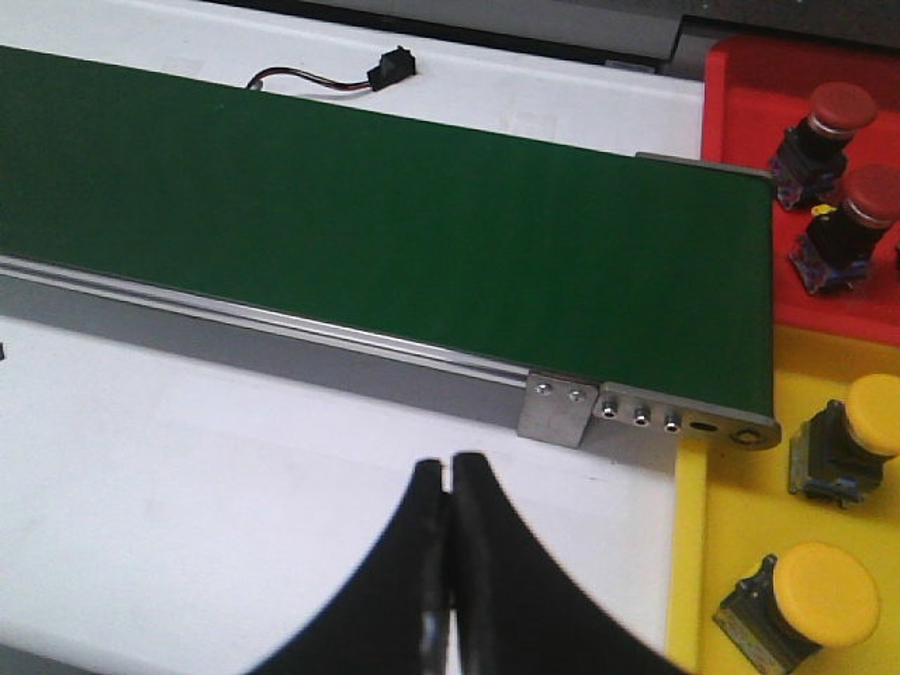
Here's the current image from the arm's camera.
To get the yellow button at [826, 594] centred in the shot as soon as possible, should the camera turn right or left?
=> right
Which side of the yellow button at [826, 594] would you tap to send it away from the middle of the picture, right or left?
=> left
